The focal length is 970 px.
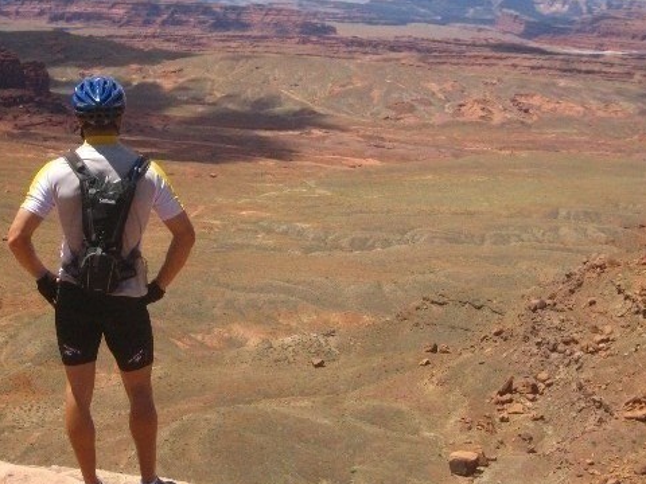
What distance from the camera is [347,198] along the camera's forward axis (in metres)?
52.2

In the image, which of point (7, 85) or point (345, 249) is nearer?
point (345, 249)

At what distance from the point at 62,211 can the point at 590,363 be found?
14.0 metres

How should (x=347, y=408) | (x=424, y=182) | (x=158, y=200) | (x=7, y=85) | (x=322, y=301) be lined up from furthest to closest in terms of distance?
1. (x=7, y=85)
2. (x=424, y=182)
3. (x=322, y=301)
4. (x=347, y=408)
5. (x=158, y=200)

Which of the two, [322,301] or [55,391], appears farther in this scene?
[322,301]

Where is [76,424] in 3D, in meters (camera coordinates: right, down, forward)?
(-1.63, 1.21, 6.49)

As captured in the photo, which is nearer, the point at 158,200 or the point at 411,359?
the point at 158,200

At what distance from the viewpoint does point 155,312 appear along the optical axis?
29564mm

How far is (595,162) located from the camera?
61.7 metres

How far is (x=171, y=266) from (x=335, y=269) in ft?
92.2

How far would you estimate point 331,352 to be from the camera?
84.5 feet

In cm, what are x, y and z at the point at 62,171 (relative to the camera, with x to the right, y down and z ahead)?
(-158, -43, 587)

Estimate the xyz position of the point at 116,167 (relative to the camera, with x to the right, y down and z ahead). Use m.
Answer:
(-1.26, -0.46, 5.93)

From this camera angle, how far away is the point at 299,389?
22.1 meters

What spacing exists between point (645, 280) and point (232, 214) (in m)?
29.9

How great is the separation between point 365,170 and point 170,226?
2254 inches

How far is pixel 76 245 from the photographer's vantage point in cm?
596

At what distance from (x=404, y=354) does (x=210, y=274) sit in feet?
35.6

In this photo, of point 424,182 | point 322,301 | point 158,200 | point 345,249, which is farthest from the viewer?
point 424,182

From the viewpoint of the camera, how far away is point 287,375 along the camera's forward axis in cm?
2337

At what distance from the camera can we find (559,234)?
41.6 m

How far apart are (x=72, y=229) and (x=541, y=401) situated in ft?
46.1

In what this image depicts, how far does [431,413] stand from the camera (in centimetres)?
1998
